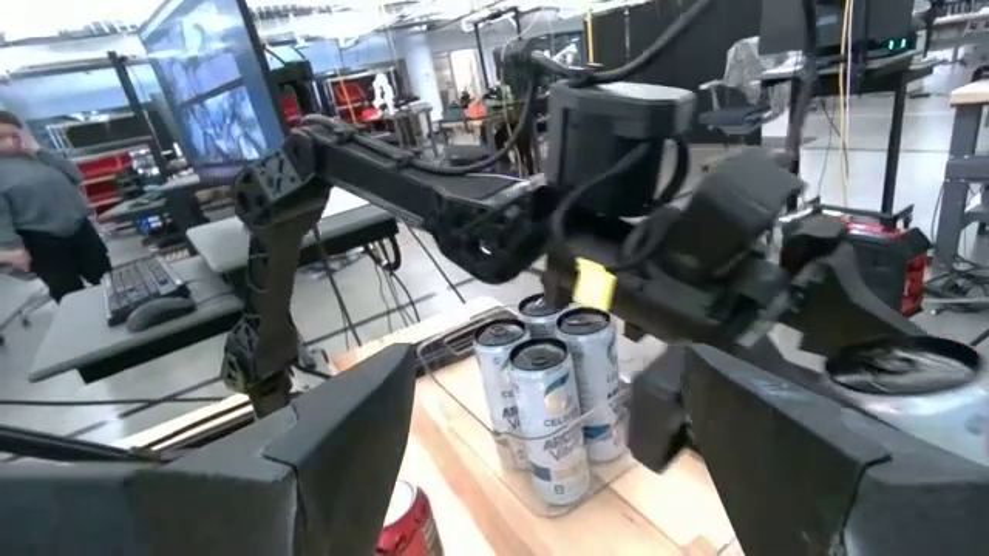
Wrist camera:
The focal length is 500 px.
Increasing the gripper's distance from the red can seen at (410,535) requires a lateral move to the right.
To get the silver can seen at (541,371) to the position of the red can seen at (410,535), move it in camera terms 99 millimetres left, 103 millimetres down and 75 millimetres back.
